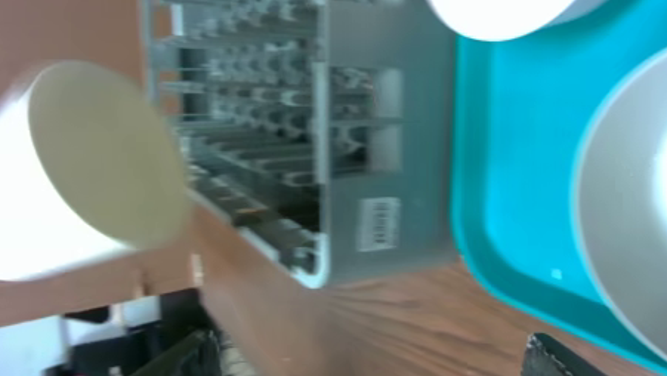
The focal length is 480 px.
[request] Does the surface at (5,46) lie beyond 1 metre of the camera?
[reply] No.
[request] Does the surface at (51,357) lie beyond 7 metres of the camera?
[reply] No.
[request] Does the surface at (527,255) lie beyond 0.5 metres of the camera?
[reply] No.
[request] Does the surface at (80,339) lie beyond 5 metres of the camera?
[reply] No.
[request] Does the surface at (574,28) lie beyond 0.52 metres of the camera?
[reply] No.
